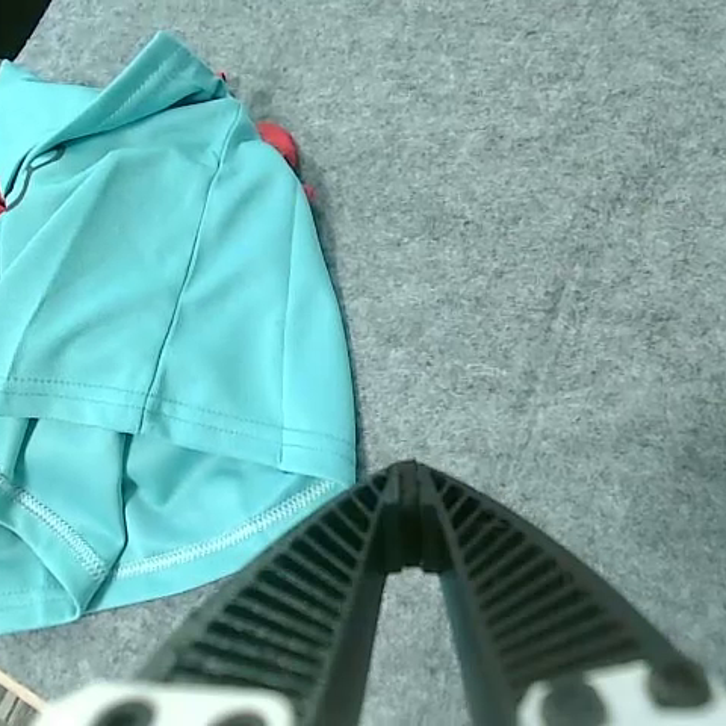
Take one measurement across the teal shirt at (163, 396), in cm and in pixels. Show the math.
Actual span ≈ 23.6 cm
Endpoints: (147, 43), (173, 593)
Span in the image = √((173 − 147)² + (593 − 43)²) = 551 px
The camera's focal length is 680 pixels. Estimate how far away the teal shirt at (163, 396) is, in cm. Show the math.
Depth = focal length × actual span / span in the image = 680 × 23.6 / 551 = 29.1 cm
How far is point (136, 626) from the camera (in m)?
0.29
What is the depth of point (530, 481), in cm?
26.7
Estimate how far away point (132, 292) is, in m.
0.29
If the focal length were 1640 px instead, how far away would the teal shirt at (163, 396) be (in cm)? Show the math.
Depth = focal length × actual span / span in the image = 1640 × 23.6 / 551 = 70.2 cm
